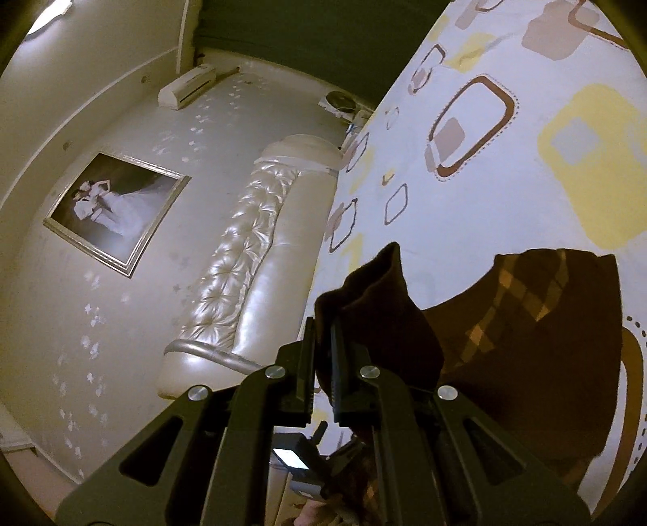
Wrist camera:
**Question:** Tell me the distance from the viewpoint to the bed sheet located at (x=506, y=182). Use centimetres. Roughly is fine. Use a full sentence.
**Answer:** In this image, the depth of the bed sheet located at (x=506, y=182) is roughly 27 cm.

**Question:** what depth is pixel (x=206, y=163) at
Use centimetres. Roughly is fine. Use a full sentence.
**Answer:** In this image, the depth of pixel (x=206, y=163) is roughly 169 cm.

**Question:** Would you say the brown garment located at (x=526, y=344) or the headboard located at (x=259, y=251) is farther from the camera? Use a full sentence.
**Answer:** Between the brown garment located at (x=526, y=344) and the headboard located at (x=259, y=251), the object deeper in the scene is the headboard.

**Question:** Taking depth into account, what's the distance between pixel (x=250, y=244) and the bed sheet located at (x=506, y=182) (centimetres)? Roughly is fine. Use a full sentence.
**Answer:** The real-world distance between pixel (x=250, y=244) and the bed sheet located at (x=506, y=182) is approximately 119 cm.

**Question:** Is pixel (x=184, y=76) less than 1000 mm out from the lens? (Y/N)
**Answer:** N

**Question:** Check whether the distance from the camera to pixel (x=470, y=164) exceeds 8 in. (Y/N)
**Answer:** Y

